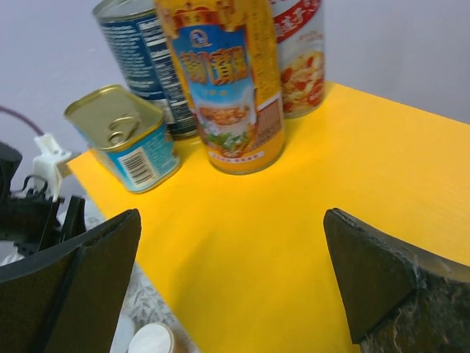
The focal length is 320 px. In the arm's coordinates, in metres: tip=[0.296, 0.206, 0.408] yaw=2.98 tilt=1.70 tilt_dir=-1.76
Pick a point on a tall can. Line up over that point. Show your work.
Tall can: pixel (126, 15)
Spot straight below the gripper: (253, 274)
Offset right in the picture ≈ -0.062 m
Offset up in the picture ≈ 0.138 m
Picture right, in the arm's axes = (cos(yaw), sin(yaw)) = (cos(2.98), sin(2.98)) = (-0.987, 0.161)
Picture up, in the arm's axes = (-sin(yaw), cos(yaw)) = (-0.161, -0.987)
Move = offset right × picture right + offset up × picture up = -0.062 × (-0.987, 0.161) + 0.138 × (-0.161, -0.987) = (0.039, -0.146) m
Target = tip + move = (0.296, 0.206) + (0.039, -0.146) = (0.335, 0.060) m
Length of the move = √(0.039² + (-0.146)²) = 0.151 m
Already lined up (within 0.02 m)? 0.151 ≥ 0.02, so no
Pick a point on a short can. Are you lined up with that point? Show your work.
Short can: pixel (122, 126)
Spot straight below the gripper: (253, 274)
Offset right in the picture ≈ -0.085 m
Offset up in the picture ≈ 0.102 m
Picture right, in the arm's axes = (cos(yaw), sin(yaw)) = (cos(2.98), sin(2.98)) = (-0.987, 0.161)
Picture up, in the arm's axes = (-sin(yaw), cos(yaw)) = (-0.161, -0.987)
Move = offset right × picture right + offset up × picture up = -0.085 × (-0.987, 0.161) + 0.102 × (-0.161, -0.987) = (0.067, -0.114) m
Target = tip + move = (0.296, 0.206) + (0.067, -0.114) = (0.363, 0.092) m
Length of the move = √(0.067² + (-0.114)²) = 0.132 m
Lined up (within 0.02 m)? 0.132 ≥ 0.02, so no
